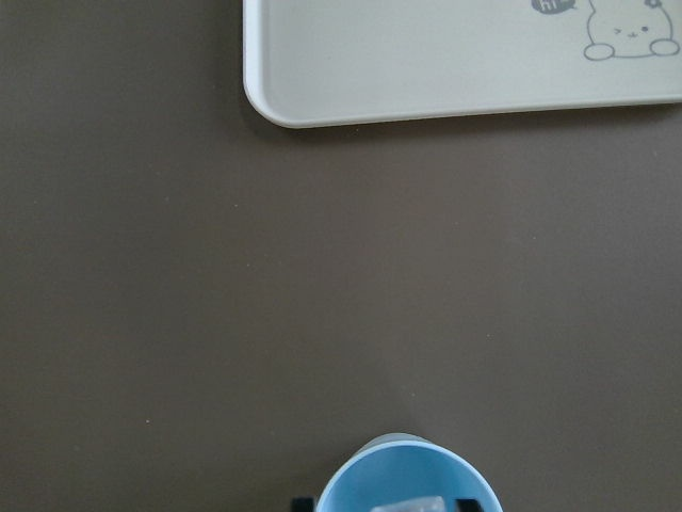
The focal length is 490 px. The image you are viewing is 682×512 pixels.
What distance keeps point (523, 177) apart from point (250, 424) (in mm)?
219

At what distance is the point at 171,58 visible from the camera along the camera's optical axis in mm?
332

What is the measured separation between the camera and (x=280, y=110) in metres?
0.317

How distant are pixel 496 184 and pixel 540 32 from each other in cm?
10.7

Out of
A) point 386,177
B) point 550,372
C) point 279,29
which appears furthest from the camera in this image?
point 279,29

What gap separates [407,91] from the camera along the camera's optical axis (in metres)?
0.315

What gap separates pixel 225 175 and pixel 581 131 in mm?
224

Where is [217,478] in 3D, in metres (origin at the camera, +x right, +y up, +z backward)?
(-0.070, -0.127, -0.279)

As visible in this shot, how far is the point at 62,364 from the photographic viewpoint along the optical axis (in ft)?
0.974

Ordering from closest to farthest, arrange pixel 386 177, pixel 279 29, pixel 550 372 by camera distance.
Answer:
1. pixel 550 372
2. pixel 386 177
3. pixel 279 29

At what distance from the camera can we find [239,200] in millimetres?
310

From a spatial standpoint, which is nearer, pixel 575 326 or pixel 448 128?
pixel 575 326

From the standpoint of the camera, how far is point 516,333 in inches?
11.20

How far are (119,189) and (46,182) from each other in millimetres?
50

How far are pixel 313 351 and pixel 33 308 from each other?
177 mm

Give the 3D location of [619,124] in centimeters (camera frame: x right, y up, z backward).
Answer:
(17.2, 8.1, -30.5)

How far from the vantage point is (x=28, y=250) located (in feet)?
1.023

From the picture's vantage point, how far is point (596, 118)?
1.004ft

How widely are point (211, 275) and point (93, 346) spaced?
8.2 cm

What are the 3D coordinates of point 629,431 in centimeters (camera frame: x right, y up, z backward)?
(15.8, -9.8, -27.1)

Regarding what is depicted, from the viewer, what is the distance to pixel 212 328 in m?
0.295

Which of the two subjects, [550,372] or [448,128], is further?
[448,128]
